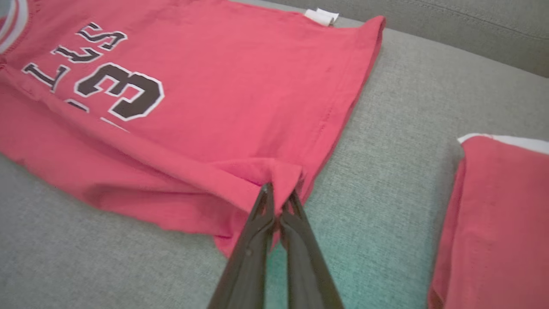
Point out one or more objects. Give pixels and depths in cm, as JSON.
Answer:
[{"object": "white label", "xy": [319, 16], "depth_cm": 20.4}]

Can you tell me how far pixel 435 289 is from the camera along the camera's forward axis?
0.349 feet

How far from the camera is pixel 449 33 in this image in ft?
0.907

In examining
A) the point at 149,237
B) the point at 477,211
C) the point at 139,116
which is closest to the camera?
the point at 477,211

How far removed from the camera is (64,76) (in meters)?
0.180

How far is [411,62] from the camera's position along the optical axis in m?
0.186

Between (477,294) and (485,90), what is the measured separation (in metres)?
0.172

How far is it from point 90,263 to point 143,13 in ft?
0.781

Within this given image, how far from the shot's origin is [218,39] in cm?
19.8

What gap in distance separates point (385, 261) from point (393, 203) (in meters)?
0.035

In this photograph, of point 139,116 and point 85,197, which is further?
point 139,116

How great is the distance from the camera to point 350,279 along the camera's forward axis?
0.120 meters

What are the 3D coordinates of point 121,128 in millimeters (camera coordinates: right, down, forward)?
(-112, -32, 152)

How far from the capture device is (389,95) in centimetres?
16.6

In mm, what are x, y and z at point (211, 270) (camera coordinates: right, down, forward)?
(-37, 59, 125)

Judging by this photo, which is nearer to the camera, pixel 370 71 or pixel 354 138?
pixel 354 138

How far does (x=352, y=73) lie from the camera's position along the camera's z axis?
0.547ft

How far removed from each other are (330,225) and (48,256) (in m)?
0.190
